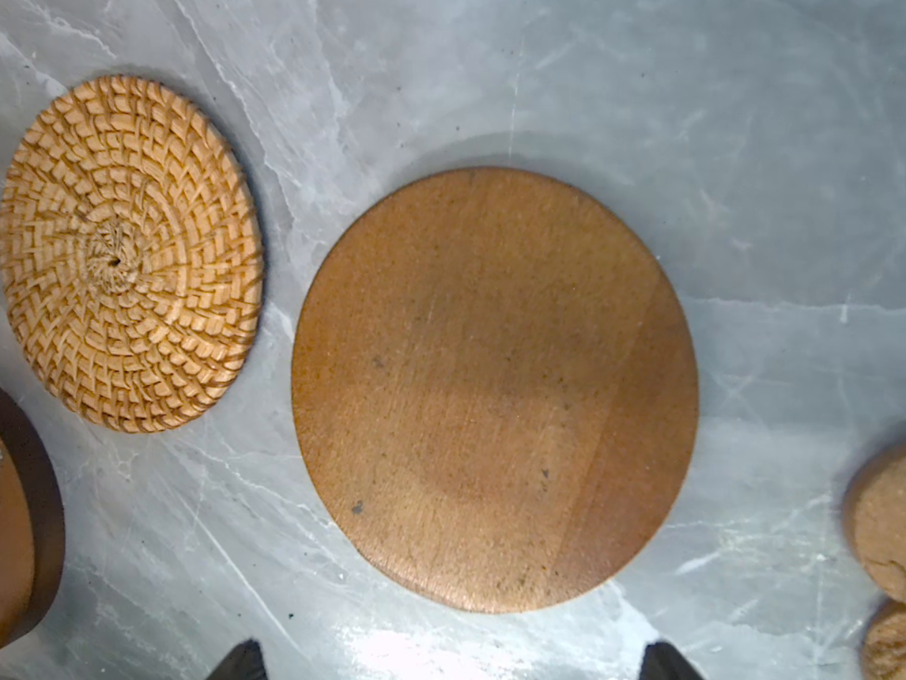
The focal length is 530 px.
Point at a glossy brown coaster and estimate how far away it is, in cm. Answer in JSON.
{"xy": [497, 406], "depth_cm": 13.9}
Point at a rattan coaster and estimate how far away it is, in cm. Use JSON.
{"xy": [128, 221], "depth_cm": 17.1}
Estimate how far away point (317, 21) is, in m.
0.151
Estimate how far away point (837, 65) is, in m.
0.118
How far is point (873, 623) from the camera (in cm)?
12.9
